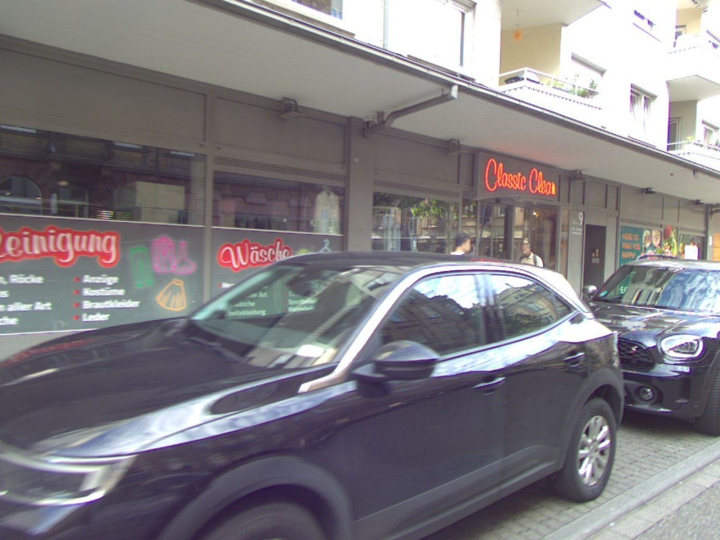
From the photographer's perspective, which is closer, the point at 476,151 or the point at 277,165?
the point at 277,165

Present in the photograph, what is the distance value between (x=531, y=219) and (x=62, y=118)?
1013 cm

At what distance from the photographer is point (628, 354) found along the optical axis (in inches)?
206

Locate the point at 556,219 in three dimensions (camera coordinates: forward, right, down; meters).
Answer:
(13.39, 4.71, -1.17)

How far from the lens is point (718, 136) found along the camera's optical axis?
18651mm

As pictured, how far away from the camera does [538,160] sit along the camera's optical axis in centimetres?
1226

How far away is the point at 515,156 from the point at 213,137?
668 centimetres

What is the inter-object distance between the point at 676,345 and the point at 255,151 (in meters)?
5.52

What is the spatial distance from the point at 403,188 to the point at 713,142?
11033 millimetres

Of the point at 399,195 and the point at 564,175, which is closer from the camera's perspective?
the point at 399,195

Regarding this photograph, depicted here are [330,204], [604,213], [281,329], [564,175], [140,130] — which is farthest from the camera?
[604,213]

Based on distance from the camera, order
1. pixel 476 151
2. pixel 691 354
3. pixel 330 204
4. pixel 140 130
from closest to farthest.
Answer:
pixel 691 354 → pixel 140 130 → pixel 330 204 → pixel 476 151

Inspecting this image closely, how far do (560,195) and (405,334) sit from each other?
383 inches

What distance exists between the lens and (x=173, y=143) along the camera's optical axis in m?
6.93

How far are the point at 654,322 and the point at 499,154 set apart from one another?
259 inches

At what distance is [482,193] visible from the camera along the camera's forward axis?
1090 centimetres

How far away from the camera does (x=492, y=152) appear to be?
11.0 m

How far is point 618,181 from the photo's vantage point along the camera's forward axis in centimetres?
1471

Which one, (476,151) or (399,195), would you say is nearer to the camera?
(399,195)

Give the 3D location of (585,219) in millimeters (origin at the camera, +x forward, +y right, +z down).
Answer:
(13703, 5523, -1199)

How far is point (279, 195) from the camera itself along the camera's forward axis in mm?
9540

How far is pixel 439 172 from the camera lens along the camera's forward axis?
33.6ft

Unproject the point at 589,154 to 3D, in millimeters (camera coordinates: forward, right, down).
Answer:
(11865, 4871, -2369)
